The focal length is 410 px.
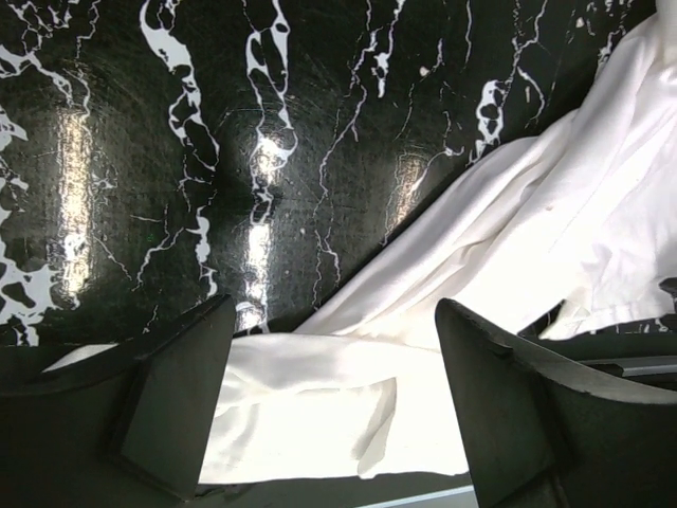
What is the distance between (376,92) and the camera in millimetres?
265

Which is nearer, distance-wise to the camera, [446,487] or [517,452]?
[517,452]

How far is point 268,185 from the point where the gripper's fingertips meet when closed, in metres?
0.134

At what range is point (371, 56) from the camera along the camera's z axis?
25.8 cm

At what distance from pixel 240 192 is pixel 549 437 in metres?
0.218

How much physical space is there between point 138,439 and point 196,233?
185 millimetres

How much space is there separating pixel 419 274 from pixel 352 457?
0.546 ft

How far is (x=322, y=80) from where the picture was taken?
252mm

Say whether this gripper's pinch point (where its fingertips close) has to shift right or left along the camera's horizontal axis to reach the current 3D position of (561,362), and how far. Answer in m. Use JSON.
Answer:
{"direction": "right", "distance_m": 0.051}

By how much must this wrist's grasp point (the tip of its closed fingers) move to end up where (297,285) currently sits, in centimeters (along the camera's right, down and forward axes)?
(-2.7, 0.0, 13.6)

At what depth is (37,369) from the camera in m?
0.243

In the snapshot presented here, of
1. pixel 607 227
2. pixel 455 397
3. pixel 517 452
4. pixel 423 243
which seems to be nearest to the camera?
pixel 517 452

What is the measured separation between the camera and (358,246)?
0.959 feet

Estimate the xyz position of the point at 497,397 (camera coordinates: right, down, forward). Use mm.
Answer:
(37, 33, 97)

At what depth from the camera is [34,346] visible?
0.238m

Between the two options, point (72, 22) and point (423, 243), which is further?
point (423, 243)

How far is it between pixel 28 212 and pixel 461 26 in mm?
285

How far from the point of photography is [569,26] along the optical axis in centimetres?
30.1

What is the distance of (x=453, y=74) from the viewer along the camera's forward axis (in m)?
0.280

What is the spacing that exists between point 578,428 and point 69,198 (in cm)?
25.1

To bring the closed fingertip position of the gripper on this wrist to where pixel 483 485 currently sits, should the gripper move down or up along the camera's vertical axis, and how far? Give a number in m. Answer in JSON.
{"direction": "down", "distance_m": 0.039}

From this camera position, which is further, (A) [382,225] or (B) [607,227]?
(B) [607,227]

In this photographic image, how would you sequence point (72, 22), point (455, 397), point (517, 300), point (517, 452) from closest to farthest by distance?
1. point (517, 452)
2. point (455, 397)
3. point (72, 22)
4. point (517, 300)

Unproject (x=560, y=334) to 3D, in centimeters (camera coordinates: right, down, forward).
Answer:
(20.7, 7.2, 38.5)

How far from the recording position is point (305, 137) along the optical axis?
0.258m

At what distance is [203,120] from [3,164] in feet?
0.336

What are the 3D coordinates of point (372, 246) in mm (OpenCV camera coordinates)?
(23, -9, 297)
